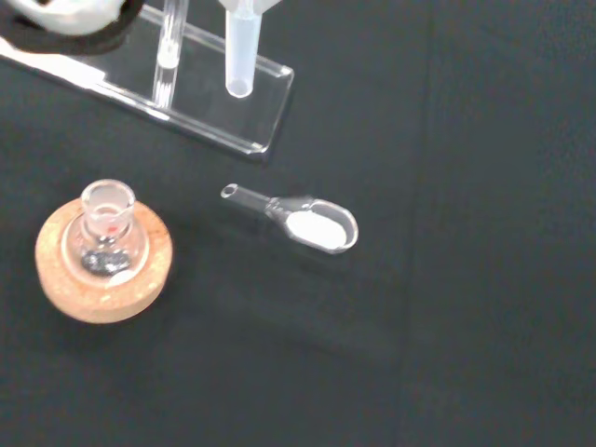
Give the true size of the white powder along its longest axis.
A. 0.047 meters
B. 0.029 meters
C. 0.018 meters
A.
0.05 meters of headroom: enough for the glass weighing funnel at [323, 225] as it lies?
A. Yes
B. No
A.
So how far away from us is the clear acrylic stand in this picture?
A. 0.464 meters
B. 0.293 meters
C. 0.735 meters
A.
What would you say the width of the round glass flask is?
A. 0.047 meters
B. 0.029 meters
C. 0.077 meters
A.
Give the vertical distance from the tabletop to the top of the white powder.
0.015 meters.
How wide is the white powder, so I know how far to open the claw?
0.022 meters.
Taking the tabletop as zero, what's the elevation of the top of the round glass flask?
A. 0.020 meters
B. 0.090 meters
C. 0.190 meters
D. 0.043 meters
B.
